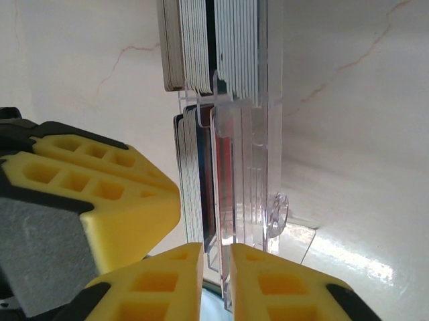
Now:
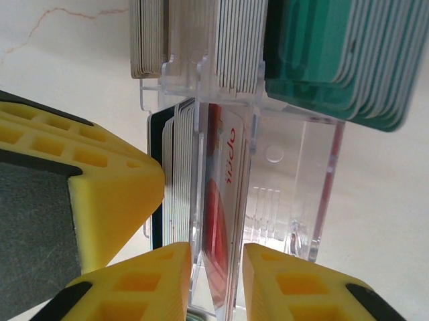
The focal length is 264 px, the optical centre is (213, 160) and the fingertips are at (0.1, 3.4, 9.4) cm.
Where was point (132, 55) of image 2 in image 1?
[164, 75]
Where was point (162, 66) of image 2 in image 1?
[185, 80]
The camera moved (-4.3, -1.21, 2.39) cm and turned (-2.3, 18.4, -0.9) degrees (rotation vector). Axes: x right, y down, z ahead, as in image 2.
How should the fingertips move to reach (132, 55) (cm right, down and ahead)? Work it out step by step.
Same point in image 1: (164, 75)
Lens distortion: small
Without the rotation = (164, 75) rotated by (2.3, -18.4, 0.9) degrees = (67, 50)
Parallax in x = 67 - 132 = -65 px
Pixels from centre = 67 - 213 = -146 px
Depth = (focal length * move right - pixels from centre * move ahead) / parallax = (264 * (-4.3) - (-146) * 2.39) / (-65) = (-1135.2 - (-348.94)) / (-65) = -786.26 / (-65) = 12.1 cm
Right of the camera = (x - centre x) * depth / focal length = (132 - 213) * 12.1 / 264 = -3.7 cm
Down from the camera = (y - centre y) * depth / focal length = (55 - 160) * 12.1 / 264 = -4.8 cm
From the fingertips = (right, down, depth) - fingertips = (-3.7, -4.8, 12.1) - (0.1, 3.4, 9.4) = (-3.8, -8.2, 2.7) cm
Between the fingers? no
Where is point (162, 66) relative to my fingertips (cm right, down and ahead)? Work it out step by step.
Same point in image 1: (185, 80)
Lens distortion: small
Without the rotation = (185, 80) rotated by (2.3, -18.4, 0.9) degrees = (93, 59)
Parallax in x = 93 - 162 = -69 px
Pixels from centre = 93 - 213 = -120 px
Depth = (focal length * move right - pixels from centre * move ahead) / parallax = (264 * (-4.3) - (-120) * 2.39) / (-69) = (-1135.2 - (-286.8)) / (-69) = -848.4 / (-69) = 12.3 cm
Right of the camera = (x - centre x) * depth / focal length = (162 - 213) * 12.3 / 264 = -2.4 cm
Down from the camera = (y - centre y) * depth / focal length = (66 - 160) * 12.3 / 264 = -4.4 cm
From the fingertips = (right, down, depth) - fingertips = (-2.4, -4.4, 12.3) - (0.1, 3.4, 9.4) = (-2.5, -7.8, 2.9) cm
Between the fingers? no
